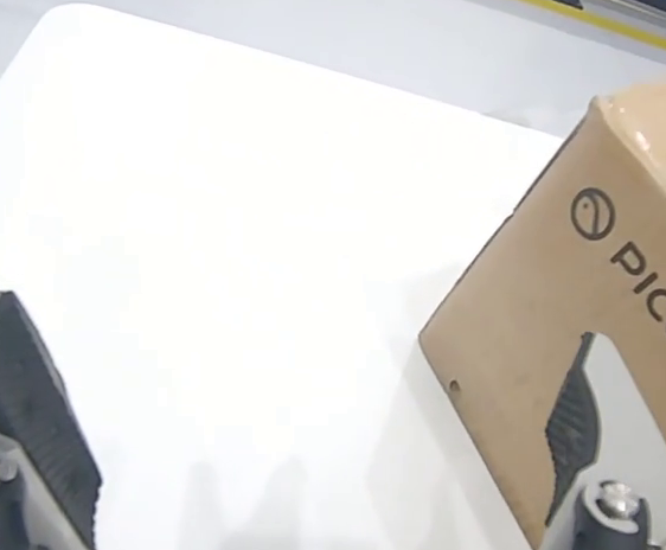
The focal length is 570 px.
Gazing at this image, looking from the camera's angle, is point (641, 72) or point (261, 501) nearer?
point (261, 501)

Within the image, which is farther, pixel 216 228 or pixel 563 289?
pixel 216 228

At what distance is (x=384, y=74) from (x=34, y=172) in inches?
58.89

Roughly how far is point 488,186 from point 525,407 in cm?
20.9

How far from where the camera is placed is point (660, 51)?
7.607 ft

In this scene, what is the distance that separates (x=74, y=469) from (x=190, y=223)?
24.2cm

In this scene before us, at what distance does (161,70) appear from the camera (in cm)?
39.8

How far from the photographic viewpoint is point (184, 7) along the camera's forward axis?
158.4cm

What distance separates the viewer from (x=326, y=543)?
24.7 cm

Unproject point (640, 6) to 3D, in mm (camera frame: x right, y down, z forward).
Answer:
(1282, -1124, 2449)

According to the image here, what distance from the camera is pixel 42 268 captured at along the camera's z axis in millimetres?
285

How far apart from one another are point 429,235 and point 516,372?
140 mm

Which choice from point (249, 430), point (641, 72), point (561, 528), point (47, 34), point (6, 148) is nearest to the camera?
point (561, 528)

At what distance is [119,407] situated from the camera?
0.839 feet

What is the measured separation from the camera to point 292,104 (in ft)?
1.362

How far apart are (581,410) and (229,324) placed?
8.58 inches

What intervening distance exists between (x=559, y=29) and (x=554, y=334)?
2271 millimetres

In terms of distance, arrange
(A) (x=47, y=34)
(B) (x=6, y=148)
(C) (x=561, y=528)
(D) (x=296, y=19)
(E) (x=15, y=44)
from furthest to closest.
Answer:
1. (D) (x=296, y=19)
2. (E) (x=15, y=44)
3. (A) (x=47, y=34)
4. (B) (x=6, y=148)
5. (C) (x=561, y=528)

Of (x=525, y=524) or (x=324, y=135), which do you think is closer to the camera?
(x=525, y=524)

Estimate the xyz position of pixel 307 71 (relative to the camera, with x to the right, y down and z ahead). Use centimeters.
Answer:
(-1.9, -15.5, 44.1)

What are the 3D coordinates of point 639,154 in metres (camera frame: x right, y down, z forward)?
(0.099, -0.039, 0.189)

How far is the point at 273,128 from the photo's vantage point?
39.6 cm

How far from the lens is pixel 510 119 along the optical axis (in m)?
1.738
